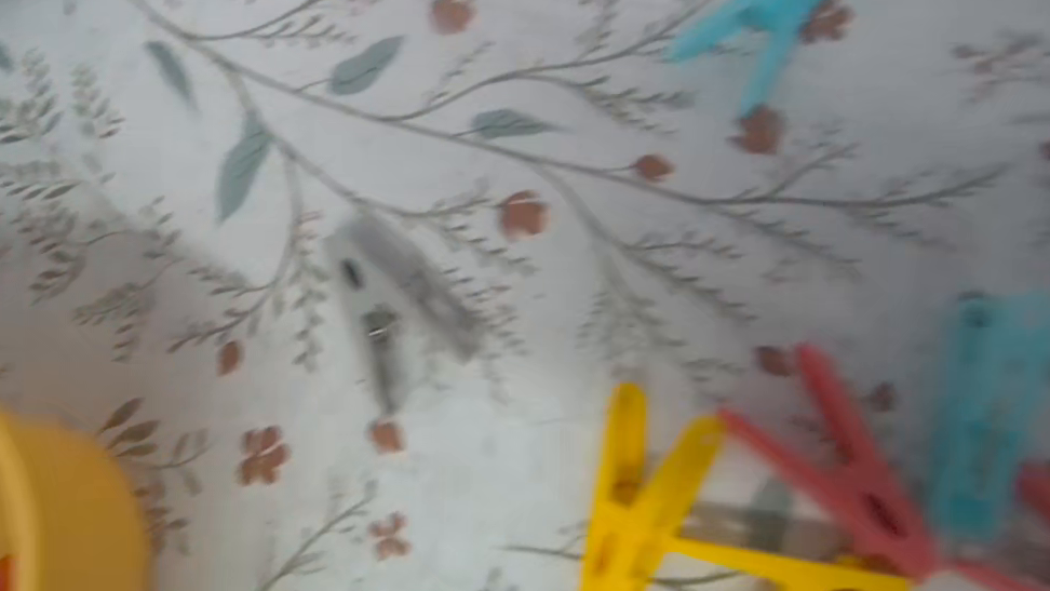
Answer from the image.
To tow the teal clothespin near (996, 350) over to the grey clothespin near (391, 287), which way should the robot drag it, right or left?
left
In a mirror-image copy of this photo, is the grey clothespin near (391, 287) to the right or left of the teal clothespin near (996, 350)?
right
